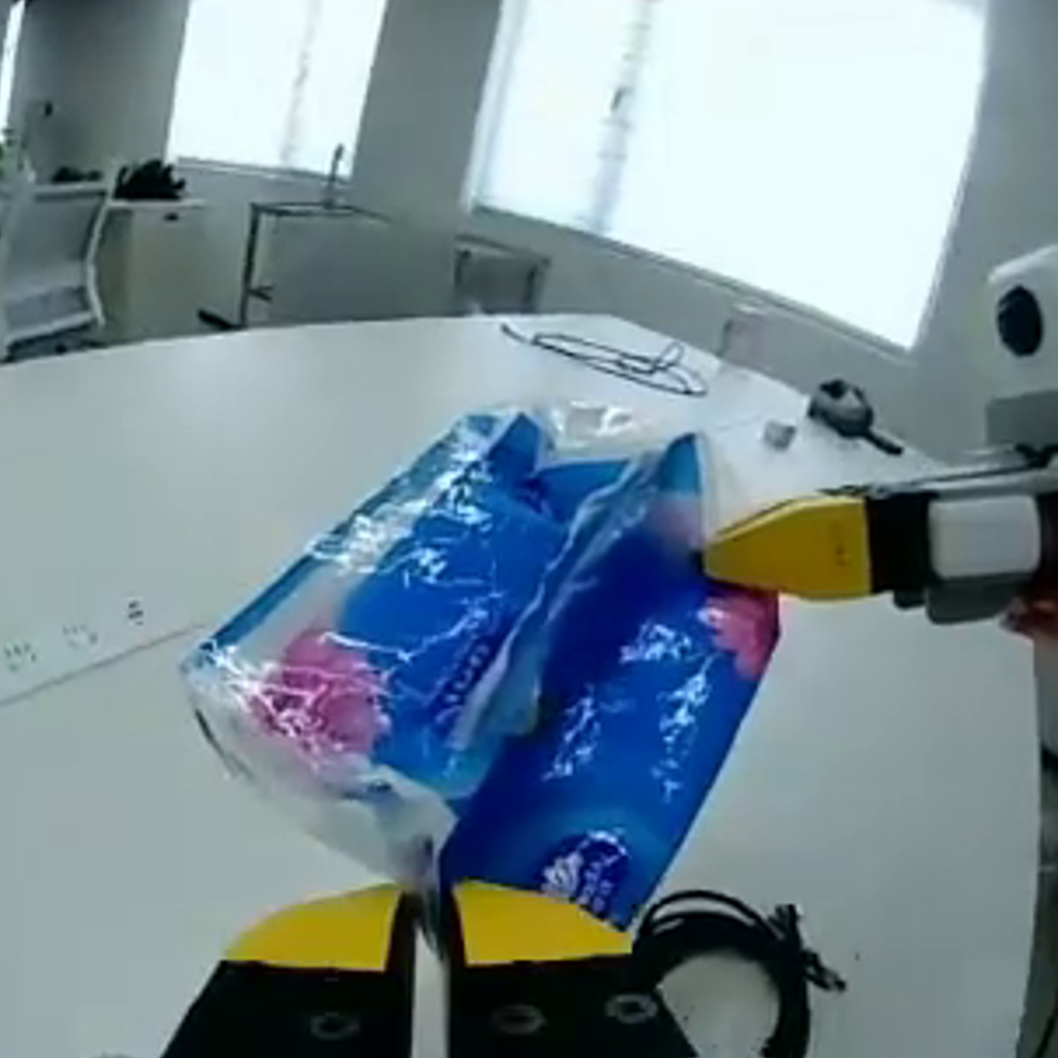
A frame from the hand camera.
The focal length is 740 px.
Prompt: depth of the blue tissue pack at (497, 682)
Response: roughly 138 millimeters

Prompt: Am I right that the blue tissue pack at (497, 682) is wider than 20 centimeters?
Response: no

